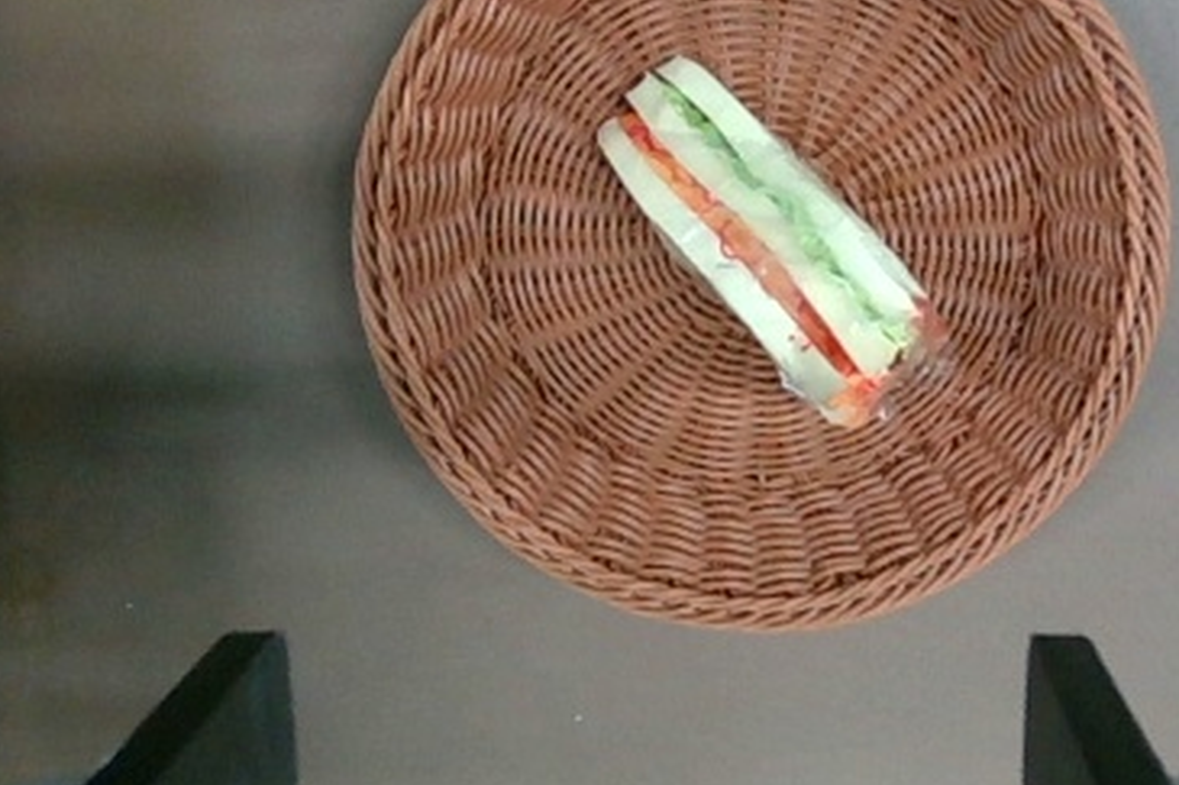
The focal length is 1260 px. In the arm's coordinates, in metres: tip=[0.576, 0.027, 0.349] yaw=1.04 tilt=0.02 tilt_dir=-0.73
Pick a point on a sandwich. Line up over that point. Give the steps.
Sandwich: at (767, 243)
Where the gripper would land: (722, 273)
Offset right in the picture ≈ 0.015 m
Offset up in the picture ≈ 0.009 m
Picture right, in the arm's axes = (cos(yaw), sin(yaw)) = (cos(1.04), sin(1.04)) = (0.506, 0.862)
Picture up, in the arm's axes = (-sin(yaw), cos(yaw)) = (-0.862, 0.506)
Move = offset right × picture right + offset up × picture up = 0.015 × (0.506, 0.862) + 0.009 × (-0.862, 0.506) = (0.000, 0.017) m
New position = tip + move = (0.576, 0.027) + (0.000, 0.017) = (0.576, 0.044) m
Length of the move = √(0.000² + 0.017²) = 0.017 m
Already lined up (within 0.02 m)? 0.017 < 0.02, so yes
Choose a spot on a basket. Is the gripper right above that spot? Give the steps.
Basket: at (495, 428)
Where the gripper would land: (722, 273)
Offset right in the picture ≈ -0.090 m
Offset up in the picture ≈ -0.072 m
Picture right, in the arm's axes = (cos(yaw), sin(yaw)) = (cos(1.04), sin(1.04)) = (0.506, 0.862)
Picture up, in the arm's axes = (-sin(yaw), cos(yaw)) = (-0.862, 0.506)
Move = offset right × picture right + offset up × picture up = -0.090 × (0.506, 0.862) + (-0.072) × (-0.862, 0.506) = (0.017, -0.114) m
New position = tip + move = (0.576, 0.027) + (0.017, -0.114) = (0.593, -0.087) m
Length of the move = √(0.017² + (-0.114)²) = 0.115 m
Lined up (within 0.02 m)? 0.115 ≥ 0.02, so no
